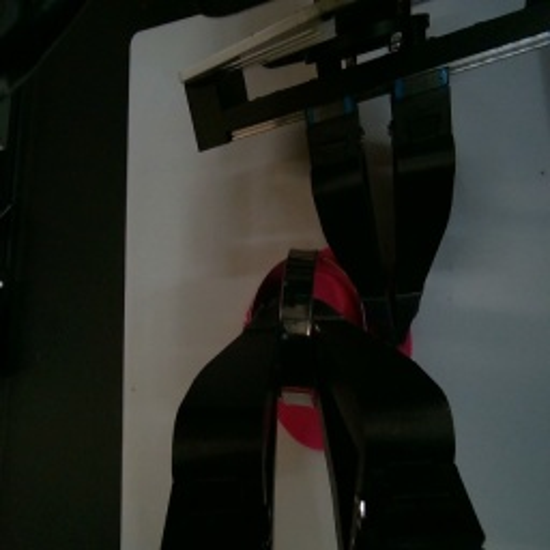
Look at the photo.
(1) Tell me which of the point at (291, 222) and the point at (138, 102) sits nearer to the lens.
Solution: the point at (291, 222)
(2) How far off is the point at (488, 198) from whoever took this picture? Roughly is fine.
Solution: 19 centimeters
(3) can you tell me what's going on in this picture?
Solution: two black robot grippers meet over a white board, with a shiny curved object and something pinkish red between them.
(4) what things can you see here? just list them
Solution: two black grippers, a shiny curved object, something pinkish red, a white board
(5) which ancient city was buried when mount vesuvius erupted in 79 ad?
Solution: pompeii was buried by that eruption, along with nearby towns like herculaneum.
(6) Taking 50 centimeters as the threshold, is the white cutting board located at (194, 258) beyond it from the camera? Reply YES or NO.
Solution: NO
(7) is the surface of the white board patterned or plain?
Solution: mostly plain
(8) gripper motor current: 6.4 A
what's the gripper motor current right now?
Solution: the gripper motor current is 6.4 A.
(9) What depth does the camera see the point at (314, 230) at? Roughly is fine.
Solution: 20 centimeters
